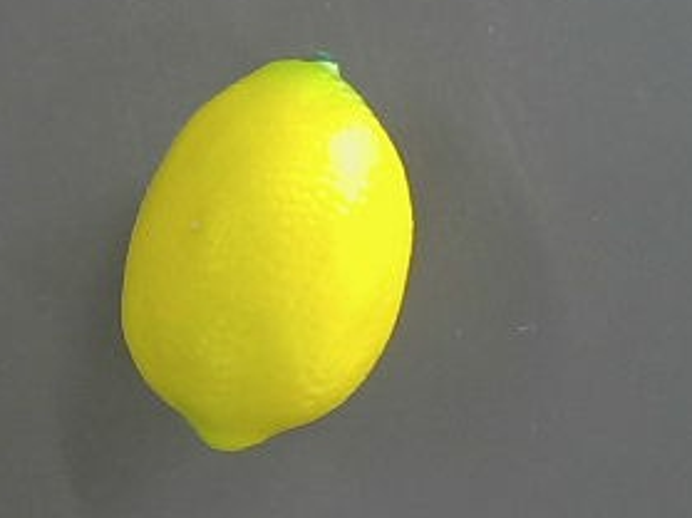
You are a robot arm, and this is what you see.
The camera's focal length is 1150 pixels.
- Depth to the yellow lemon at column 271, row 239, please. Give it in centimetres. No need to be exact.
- I'd say 25 cm.
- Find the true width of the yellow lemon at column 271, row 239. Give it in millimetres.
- Around 77 mm, I'd say.
